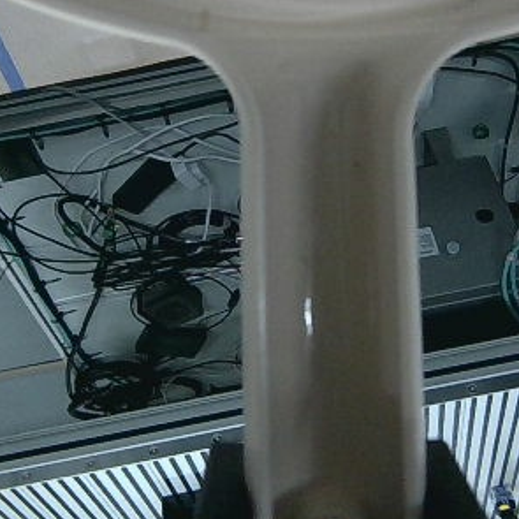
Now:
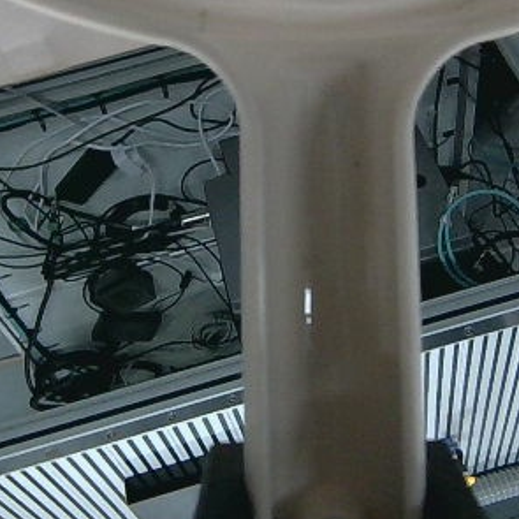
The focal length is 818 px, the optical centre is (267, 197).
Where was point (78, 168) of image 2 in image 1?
[136, 177]
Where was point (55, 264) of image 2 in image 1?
[106, 272]
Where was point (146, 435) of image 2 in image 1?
[188, 455]
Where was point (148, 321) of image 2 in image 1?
[193, 337]
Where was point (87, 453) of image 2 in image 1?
[126, 467]
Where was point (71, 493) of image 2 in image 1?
[107, 508]
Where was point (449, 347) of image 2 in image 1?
[510, 392]
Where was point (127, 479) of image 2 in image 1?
[165, 498]
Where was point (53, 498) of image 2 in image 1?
[89, 512]
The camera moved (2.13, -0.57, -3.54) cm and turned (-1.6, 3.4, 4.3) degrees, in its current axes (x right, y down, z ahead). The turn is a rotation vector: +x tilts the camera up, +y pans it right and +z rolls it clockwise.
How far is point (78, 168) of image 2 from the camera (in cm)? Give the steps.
Same point in image 1: (136, 177)
Lens distortion: small
Corrected for the turn = (136, 177) rotated by (1.6, -3.4, -4.3) degrees = (84, 166)
Shift in x = 84 − 78 = 6 px, too small to triangulate
Depth by eye ≈ 161.9 cm
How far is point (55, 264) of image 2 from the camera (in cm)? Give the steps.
Same point in image 1: (106, 272)
Lens distortion: small
Corrected for the turn = (106, 272) rotated by (1.6, -3.4, -4.3) degrees = (61, 264)
Shift in x = 61 − 55 = 6 px, too small to triangulate
Depth by eye ≈ 181.2 cm
